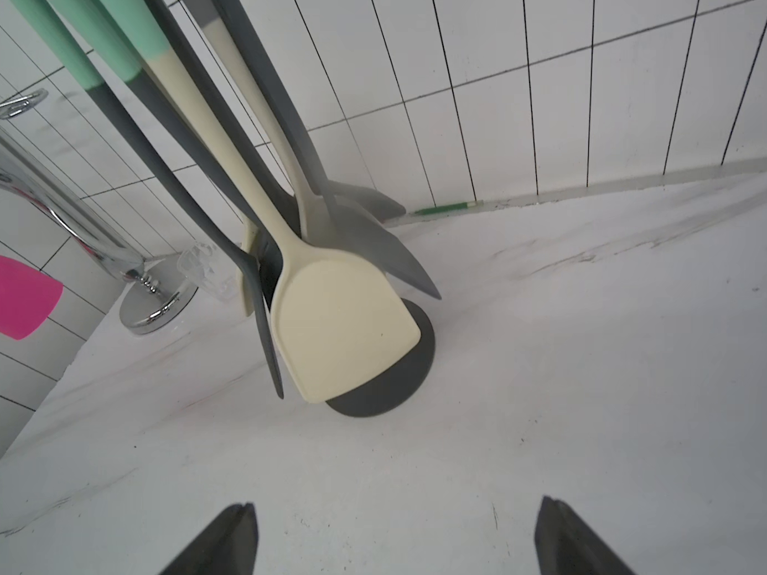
Moving straight along its axis, the tool tip reaches the level of the mint-green handle located at (66, 51) after 12.7 cm.
To aim the arm at the mint-green handle located at (66, 51), jog it 14.3 cm to the left and 11.0 cm up.
